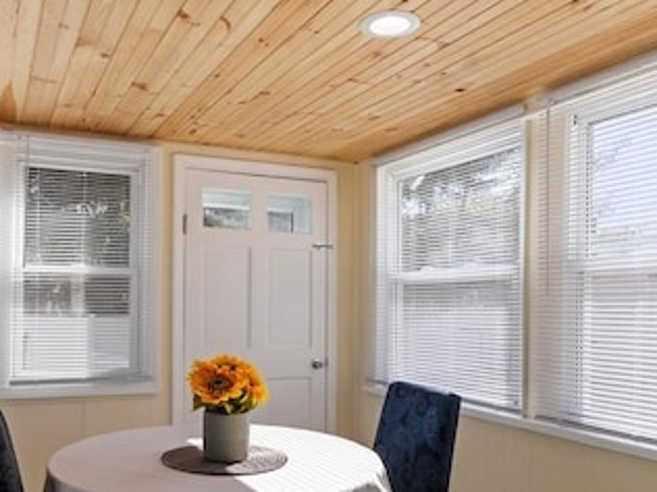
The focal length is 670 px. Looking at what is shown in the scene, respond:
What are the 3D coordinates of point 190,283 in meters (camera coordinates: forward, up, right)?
(3.95, -0.23, -0.84)

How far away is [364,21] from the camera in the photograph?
2398 mm

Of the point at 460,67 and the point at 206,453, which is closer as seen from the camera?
the point at 206,453

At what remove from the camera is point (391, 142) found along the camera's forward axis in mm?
4147

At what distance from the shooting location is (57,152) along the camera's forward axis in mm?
3687

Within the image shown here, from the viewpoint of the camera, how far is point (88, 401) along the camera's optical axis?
365cm

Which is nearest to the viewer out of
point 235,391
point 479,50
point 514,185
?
point 235,391

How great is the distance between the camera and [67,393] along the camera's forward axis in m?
3.57

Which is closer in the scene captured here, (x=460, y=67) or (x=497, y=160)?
(x=460, y=67)

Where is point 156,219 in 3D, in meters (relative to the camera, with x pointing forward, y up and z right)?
(3.89, 0.16, -1.02)

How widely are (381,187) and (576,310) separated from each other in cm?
168

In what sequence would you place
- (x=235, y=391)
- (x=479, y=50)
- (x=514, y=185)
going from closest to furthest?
(x=235, y=391) < (x=479, y=50) < (x=514, y=185)

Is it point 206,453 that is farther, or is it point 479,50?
point 479,50

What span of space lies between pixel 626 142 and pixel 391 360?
190 cm

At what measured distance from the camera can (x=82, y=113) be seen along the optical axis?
3410 mm

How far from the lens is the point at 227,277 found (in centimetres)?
407

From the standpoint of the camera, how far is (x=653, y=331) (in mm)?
2687

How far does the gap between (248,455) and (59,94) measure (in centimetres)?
196

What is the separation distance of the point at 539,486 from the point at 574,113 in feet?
5.40

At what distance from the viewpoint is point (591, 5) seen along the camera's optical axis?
2362 mm

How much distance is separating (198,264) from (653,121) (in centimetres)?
243

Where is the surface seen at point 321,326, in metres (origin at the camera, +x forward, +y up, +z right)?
(4.35, -0.53, -0.06)

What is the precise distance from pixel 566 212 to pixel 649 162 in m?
0.40
